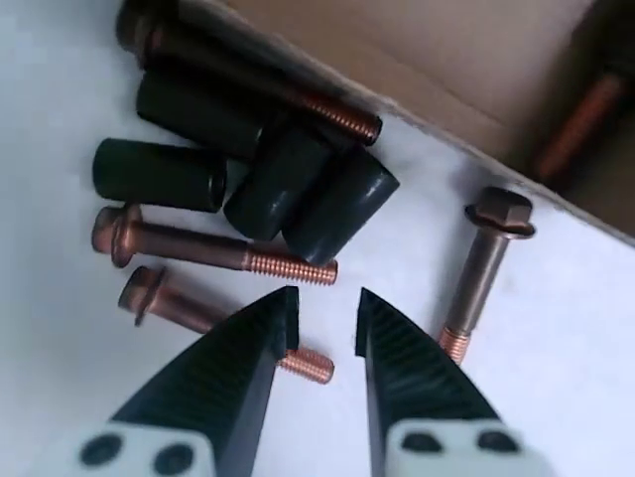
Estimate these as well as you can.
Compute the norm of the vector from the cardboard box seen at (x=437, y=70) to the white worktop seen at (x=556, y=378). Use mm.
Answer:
About 112 millimeters
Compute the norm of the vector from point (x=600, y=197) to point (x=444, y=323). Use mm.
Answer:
About 62 millimeters
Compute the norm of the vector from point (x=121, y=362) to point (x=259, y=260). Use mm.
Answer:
About 68 millimeters
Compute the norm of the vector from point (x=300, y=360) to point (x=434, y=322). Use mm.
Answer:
About 48 millimeters
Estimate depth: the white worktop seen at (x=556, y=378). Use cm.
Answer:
About 15.7 centimeters
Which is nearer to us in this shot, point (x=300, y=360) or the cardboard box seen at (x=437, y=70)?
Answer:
The cardboard box seen at (x=437, y=70)
